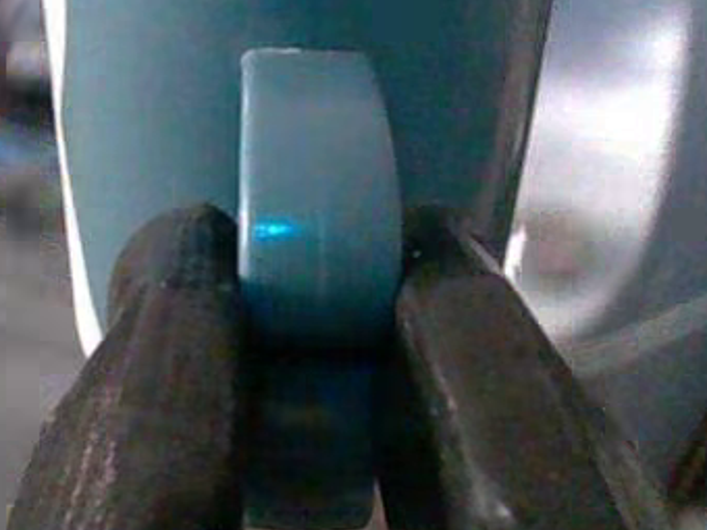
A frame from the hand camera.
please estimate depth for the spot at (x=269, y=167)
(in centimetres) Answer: In camera coordinates, the spot at (x=269, y=167) has a depth of 7.8 cm.
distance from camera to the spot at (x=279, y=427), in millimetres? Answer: The camera sees the spot at (x=279, y=427) at a depth of 82 mm.
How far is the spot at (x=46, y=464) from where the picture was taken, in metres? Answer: The camera is separated from the spot at (x=46, y=464) by 0.060 m.
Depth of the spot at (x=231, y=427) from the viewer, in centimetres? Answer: The spot at (x=231, y=427) is at a depth of 6.3 cm.
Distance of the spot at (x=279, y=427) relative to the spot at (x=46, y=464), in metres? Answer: The estimated distance from the spot at (x=279, y=427) to the spot at (x=46, y=464) is 0.026 m.
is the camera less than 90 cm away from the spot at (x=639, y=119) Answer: yes
